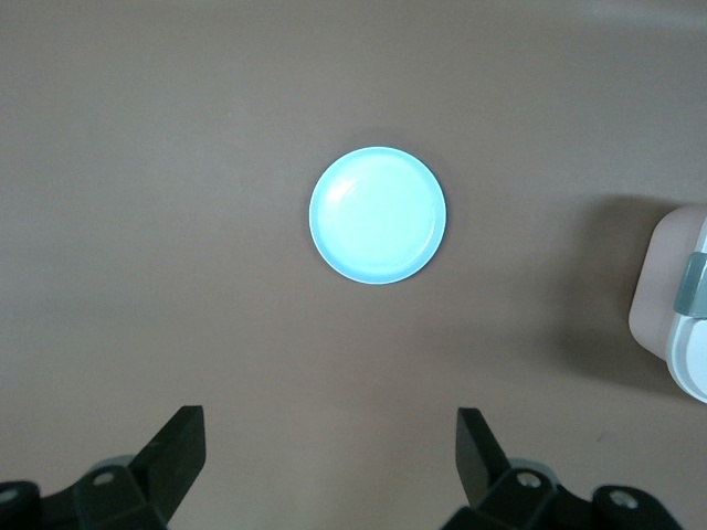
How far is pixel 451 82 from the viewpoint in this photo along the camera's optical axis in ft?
1.869

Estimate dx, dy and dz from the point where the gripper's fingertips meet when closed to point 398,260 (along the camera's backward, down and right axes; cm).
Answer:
(-43.3, -7.6, 6.8)

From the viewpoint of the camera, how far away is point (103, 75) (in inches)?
23.99

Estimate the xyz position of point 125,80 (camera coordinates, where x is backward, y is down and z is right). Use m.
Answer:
(-0.607, -0.272, -0.332)

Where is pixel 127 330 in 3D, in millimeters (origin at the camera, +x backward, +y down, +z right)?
(-652, 93, -351)

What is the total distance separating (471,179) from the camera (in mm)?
583

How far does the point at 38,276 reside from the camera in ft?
2.146

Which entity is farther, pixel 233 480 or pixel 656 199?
pixel 233 480

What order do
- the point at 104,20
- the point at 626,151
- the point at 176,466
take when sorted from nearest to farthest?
the point at 176,466 < the point at 626,151 < the point at 104,20

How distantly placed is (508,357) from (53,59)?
781mm

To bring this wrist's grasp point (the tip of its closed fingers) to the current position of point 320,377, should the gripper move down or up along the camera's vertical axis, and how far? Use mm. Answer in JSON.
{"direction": "down", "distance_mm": 97}

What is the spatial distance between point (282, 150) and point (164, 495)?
21.03 inches

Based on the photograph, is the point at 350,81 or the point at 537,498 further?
the point at 350,81

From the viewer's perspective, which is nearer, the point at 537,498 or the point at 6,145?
the point at 537,498

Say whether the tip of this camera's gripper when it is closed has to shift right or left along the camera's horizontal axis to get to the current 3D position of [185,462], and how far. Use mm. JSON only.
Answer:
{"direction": "left", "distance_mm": 44}

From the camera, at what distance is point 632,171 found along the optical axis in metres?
0.563

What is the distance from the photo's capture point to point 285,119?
1.951ft

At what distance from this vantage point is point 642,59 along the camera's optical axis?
54.5 centimetres

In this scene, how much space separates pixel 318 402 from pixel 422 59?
1.660 feet

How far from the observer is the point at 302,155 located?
599mm

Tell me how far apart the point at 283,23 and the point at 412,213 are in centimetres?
31.3

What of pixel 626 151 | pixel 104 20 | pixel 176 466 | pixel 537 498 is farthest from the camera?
pixel 104 20

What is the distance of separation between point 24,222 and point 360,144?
523mm

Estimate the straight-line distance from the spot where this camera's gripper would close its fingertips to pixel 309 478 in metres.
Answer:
0.558

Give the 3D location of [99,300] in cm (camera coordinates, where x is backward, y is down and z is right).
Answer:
(-65.0, 4.8, -39.3)

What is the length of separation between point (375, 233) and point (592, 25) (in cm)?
38.6

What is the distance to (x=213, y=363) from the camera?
64.6 cm
